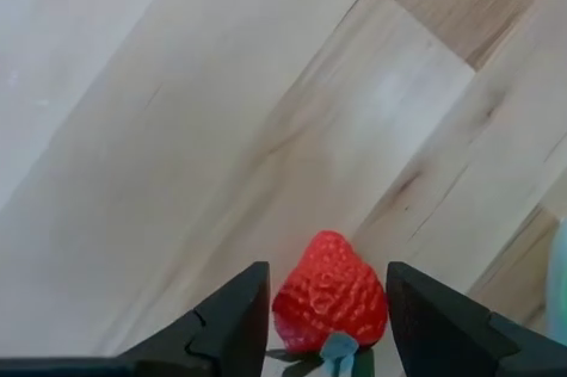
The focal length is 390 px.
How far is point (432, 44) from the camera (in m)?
0.12
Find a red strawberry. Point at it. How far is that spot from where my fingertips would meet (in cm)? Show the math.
Where the fingertips would meet: at (336, 282), depth ~ 11.0 cm
Red strawberry: at (330, 296), depth ~ 10.7 cm
Ahead = object depth - fingertip depth = 10.7 - 11.0 = -0.3 cm
Right of the fingertips ~ -0.2 cm
Down from the fingertips ~ 0.4 cm
Distance = sqrt(ahead**2 + right**2 + down**2) = sqrt((-0.3)**2 + (-0.2)**2 + 0.4**2) = 0.5 cm
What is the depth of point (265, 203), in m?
0.12
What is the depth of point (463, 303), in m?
0.08
